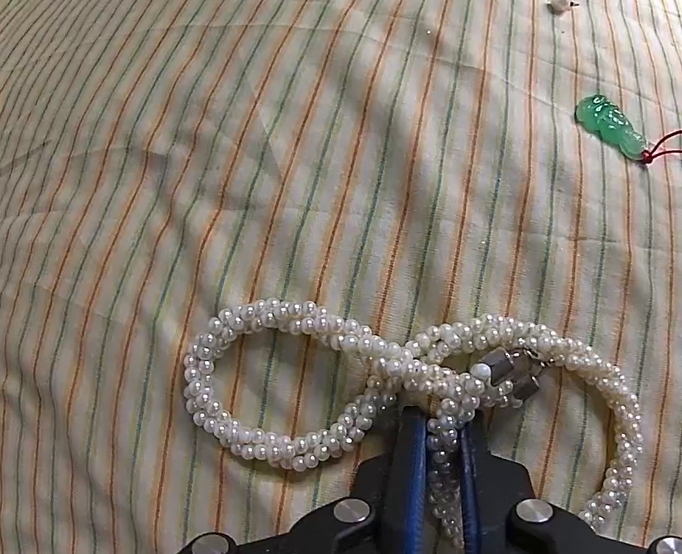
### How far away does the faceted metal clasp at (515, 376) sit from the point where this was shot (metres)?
0.112

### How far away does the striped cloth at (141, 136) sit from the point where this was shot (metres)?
0.146

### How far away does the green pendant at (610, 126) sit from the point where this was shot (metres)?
0.135

